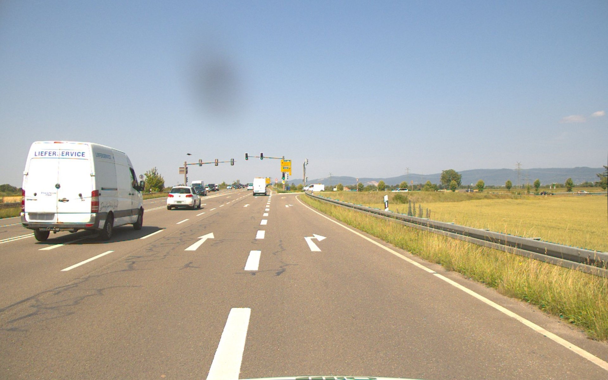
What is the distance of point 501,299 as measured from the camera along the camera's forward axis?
727 centimetres

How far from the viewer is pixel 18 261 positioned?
10.5 m

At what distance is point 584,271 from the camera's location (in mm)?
6716

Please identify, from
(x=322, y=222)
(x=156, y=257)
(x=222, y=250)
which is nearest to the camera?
(x=156, y=257)

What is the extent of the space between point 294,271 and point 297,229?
31.8ft

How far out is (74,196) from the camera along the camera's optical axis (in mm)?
12692

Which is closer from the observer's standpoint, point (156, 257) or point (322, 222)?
point (156, 257)

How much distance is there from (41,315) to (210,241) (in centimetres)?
831

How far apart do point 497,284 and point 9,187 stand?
11.3m

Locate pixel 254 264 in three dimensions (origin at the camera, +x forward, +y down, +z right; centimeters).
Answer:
(1034, 149, -110)

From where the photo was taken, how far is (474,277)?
29.5 feet

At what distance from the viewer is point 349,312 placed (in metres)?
6.46

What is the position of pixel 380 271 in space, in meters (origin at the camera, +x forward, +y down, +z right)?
(9.60, 1.51, 1.34)

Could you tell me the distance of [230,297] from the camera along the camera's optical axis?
7250mm

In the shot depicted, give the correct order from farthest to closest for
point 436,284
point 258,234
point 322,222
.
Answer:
1. point 322,222
2. point 258,234
3. point 436,284

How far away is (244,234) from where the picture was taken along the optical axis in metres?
16.9

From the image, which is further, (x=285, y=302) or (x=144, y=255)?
(x=144, y=255)

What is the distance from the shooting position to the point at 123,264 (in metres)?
10.1

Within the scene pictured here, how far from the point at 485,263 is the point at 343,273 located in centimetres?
251

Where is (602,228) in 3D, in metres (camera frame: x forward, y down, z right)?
(32.11, 2.49, 18.41)

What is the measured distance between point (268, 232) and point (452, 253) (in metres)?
8.63

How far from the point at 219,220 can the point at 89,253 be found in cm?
1163

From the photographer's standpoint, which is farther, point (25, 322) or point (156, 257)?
point (156, 257)
